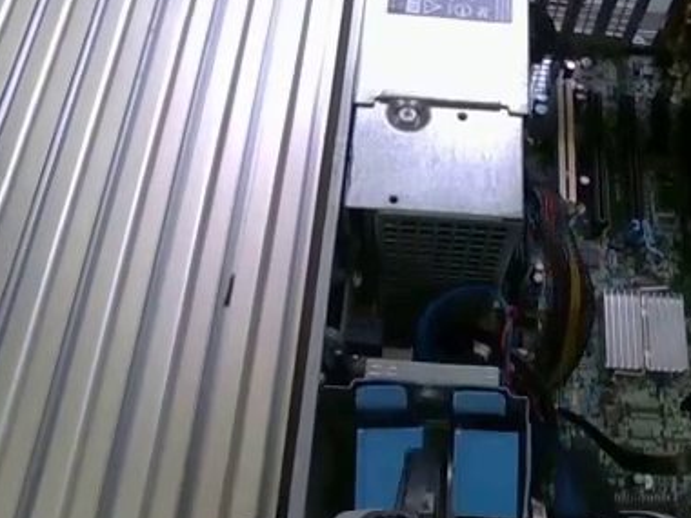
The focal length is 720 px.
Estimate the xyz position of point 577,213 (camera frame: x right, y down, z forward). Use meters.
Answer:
(0.132, -0.026, 0.398)

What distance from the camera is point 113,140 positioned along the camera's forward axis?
0.47m

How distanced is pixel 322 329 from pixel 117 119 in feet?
0.97

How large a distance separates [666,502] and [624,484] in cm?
2.2

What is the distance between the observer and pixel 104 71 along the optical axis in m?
0.48

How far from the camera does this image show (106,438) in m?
0.39

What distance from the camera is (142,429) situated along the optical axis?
0.40 meters

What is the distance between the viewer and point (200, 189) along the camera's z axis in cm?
45.0

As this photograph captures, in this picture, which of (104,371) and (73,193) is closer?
(104,371)

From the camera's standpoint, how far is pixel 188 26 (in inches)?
19.55

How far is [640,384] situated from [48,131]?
15.03 inches

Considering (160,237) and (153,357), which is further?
(160,237)

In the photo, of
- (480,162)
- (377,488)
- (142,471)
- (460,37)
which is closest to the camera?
(377,488)

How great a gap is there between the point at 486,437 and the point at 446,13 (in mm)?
163

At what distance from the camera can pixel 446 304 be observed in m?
0.30

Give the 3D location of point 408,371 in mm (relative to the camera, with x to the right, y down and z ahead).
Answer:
(21, 37, 235)

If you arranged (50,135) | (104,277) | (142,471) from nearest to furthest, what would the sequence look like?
(142,471), (104,277), (50,135)

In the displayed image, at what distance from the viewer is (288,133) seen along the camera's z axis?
46.2 cm

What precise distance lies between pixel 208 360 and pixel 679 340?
0.838 ft

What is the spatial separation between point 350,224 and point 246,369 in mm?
171

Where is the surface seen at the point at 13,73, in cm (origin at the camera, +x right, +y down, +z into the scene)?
(-21.2, -11.9, 49.1)

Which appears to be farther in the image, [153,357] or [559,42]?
[559,42]

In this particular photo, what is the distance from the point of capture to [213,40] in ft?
1.61
